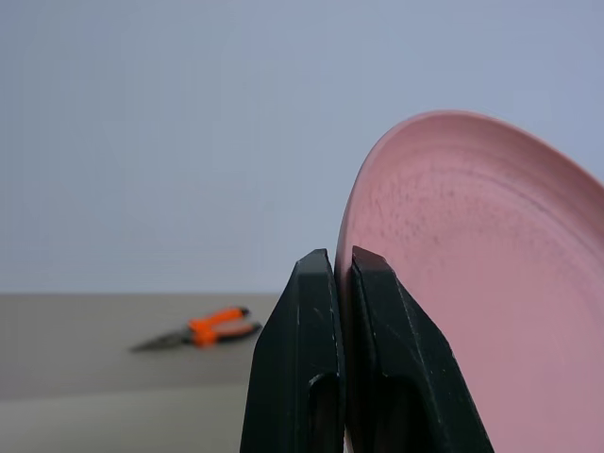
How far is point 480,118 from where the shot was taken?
0.542 ft

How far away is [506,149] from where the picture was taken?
6.88 inches

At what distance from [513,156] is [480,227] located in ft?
0.149

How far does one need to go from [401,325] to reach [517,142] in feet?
0.490

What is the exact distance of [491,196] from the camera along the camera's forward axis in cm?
17.1

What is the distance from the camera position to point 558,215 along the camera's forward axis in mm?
188

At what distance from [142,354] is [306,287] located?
0.406 meters

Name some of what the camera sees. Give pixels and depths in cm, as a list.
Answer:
- plate [491,284]: 14.9 cm

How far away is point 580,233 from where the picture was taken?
0.188 metres

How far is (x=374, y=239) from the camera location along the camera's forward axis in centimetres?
12.7

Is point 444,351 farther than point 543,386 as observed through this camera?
No

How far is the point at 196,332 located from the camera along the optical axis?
1.493 feet

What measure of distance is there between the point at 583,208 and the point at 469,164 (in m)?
0.072

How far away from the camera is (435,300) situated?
13.0 cm

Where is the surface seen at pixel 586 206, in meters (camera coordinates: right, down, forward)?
(0.143, -0.011, 0.185)

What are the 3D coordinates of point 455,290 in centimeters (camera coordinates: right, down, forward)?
(5.7, 2.3, 13.8)

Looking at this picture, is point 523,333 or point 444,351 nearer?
point 444,351
